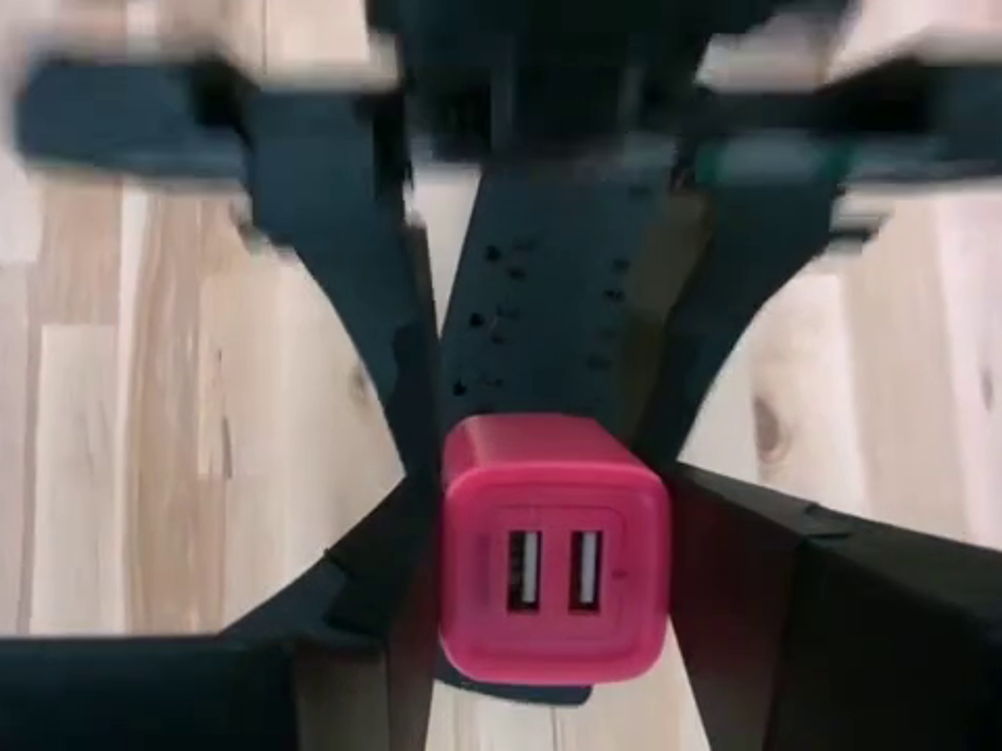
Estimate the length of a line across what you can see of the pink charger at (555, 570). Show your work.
Actual size: about 4.2 cm
Edges: (555, 414), (555, 685)
Size in the image = 685 - 414 = 271 px
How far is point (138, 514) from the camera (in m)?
0.333
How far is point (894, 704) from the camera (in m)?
0.055
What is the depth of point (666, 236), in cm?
13.8
